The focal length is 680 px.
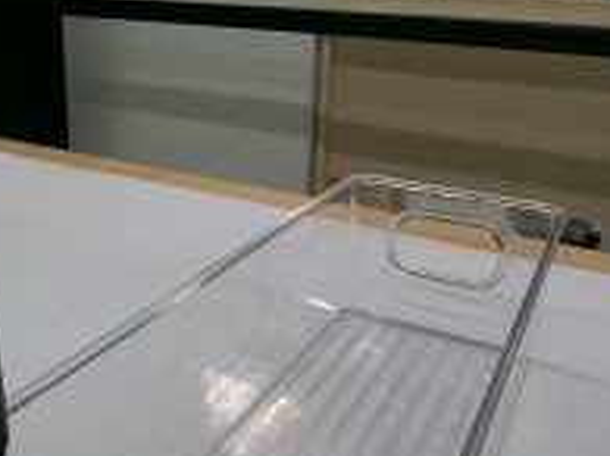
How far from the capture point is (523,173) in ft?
4.797

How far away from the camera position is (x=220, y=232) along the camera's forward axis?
0.454 m

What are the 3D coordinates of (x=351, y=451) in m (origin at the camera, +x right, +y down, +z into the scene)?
(0.017, 0.082, 0.246)

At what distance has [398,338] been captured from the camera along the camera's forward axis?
0.328 metres

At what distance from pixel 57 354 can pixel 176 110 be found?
1.515 m

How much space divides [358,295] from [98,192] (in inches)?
10.43

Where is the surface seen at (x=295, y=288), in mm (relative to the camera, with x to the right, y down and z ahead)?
(-4, 27, 293)

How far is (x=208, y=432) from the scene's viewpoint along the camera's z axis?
239mm

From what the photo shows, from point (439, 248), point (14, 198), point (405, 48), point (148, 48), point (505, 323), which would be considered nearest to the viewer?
point (505, 323)

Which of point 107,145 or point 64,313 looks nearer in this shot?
point 64,313

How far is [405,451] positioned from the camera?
24.8 centimetres

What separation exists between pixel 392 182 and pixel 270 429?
0.423ft

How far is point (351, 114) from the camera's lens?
5.197 ft

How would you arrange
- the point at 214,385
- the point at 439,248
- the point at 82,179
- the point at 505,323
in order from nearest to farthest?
the point at 214,385 < the point at 505,323 < the point at 439,248 < the point at 82,179

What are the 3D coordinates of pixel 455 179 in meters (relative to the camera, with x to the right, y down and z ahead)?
(0.328, -0.104, 1.529)

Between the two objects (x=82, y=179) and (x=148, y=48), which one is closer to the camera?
(x=82, y=179)

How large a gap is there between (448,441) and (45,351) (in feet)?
0.591

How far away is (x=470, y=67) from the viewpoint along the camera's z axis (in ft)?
4.718

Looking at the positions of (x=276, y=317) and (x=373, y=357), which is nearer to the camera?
(x=276, y=317)

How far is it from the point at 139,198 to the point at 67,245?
103 mm

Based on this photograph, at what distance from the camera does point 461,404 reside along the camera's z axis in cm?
28.0

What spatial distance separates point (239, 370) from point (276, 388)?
0.032m

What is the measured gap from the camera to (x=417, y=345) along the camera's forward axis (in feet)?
1.066
